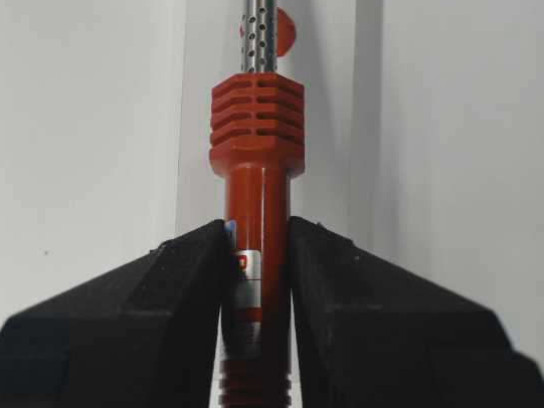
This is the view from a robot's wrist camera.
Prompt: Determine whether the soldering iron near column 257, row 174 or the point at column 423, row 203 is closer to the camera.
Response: Should be the soldering iron near column 257, row 174.

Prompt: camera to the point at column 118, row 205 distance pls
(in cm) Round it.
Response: The point at column 118, row 205 sits about 22 cm away.

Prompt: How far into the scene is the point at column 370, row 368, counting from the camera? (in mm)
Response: 75 mm or so.

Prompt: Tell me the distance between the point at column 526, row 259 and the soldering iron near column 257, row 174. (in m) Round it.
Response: I get 0.12 m.

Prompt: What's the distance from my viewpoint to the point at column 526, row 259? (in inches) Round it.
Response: Depth: 9 in.

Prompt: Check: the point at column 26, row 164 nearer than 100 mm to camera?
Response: no

